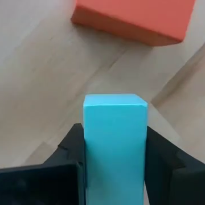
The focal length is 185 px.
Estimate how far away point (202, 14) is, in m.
0.134
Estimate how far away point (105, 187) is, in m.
0.089
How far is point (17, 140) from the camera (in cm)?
11.8
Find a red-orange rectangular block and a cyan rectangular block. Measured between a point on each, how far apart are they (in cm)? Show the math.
Red-orange rectangular block: at (134, 16), depth ≈ 9.2 cm
Cyan rectangular block: at (114, 142), depth ≈ 8.6 cm
Difference in the image plane ≈ 6.2 cm
Depth difference = 9.2 − 8.6 = 0.6 cm
Total distance = √(difference in the image plane² + depth difference²) = √(6.2² + 0.6²) = 6.2 cm
